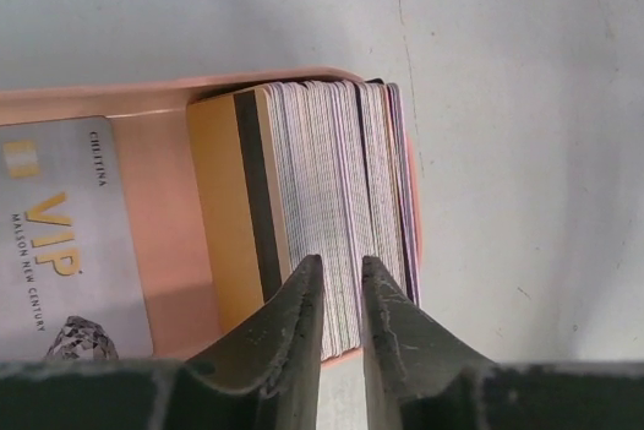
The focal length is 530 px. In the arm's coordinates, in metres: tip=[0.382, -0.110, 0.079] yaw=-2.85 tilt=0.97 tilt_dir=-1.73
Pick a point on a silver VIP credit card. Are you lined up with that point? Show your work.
Silver VIP credit card: at (21, 194)
Spot straight below the gripper: (248, 241)
Offset right in the picture ≈ -0.077 m
Offset up in the picture ≈ 0.020 m
Picture right, in the arm's axes = (cos(yaw), sin(yaw)) = (cos(-2.85), sin(-2.85)) = (-0.958, -0.287)
Picture up, in the arm's axes = (-sin(yaw), cos(yaw)) = (0.287, -0.958)
Move = offset right × picture right + offset up × picture up = -0.077 × (-0.958, -0.287) + 0.020 × (0.287, -0.958) = (0.080, 0.003) m
Target = tip + move = (0.382, -0.110) + (0.080, 0.003) = (0.462, -0.107) m
Distance to move = √(0.080² + 0.003²) = 0.080 m
Lined up (within 0.02 m)? 0.080 ≥ 0.02, so no
